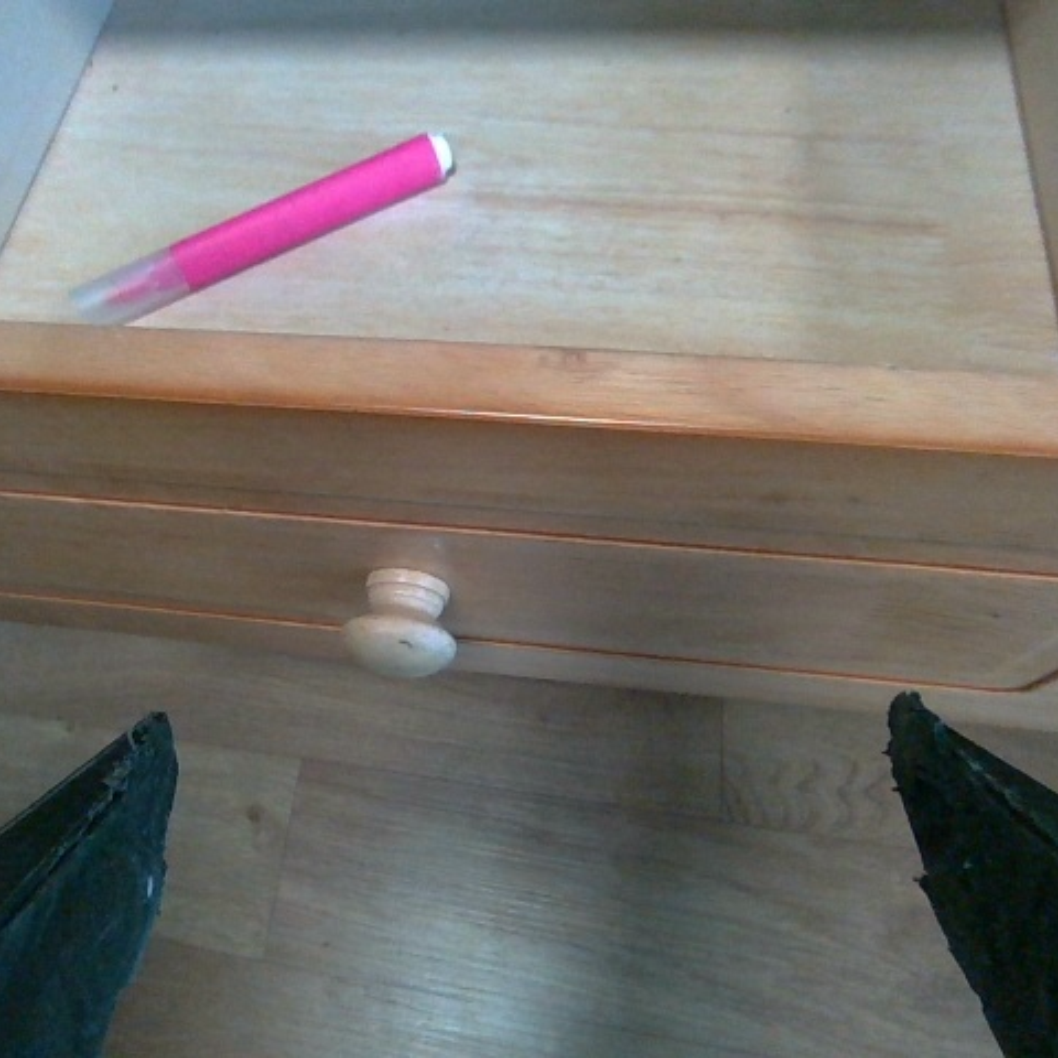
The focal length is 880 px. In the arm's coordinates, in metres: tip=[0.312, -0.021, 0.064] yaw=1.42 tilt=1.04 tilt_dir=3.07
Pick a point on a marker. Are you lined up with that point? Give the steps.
Marker: pixel (272, 228)
Where the gripper would land if lowered straight down: (553, 963)
Gap right in the picture ≈ -0.077 m
Gap up in the picture ≈ 0.195 m
Picture right, in the arm's axes = (cos(yaw), sin(yaw)) = (cos(1.42), sin(1.42)) = (0.150, 0.989)
Picture up, in the arm's axes = (-sin(yaw), cos(yaw)) = (-0.989, 0.150)
Move = gap right × picture right + gap up × picture up = -0.077 × (0.150, 0.989) + 0.195 × (-0.989, 0.150) = (-0.204, -0.047) m
Target = tip + move = (0.312, -0.021) + (-0.204, -0.047) = (0.108, -0.068) m
Distance to move = √((-0.204)² + (-0.047)²) = 0.209 m
Lined up (within 0.02 m)? 0.209 ≥ 0.02, so no
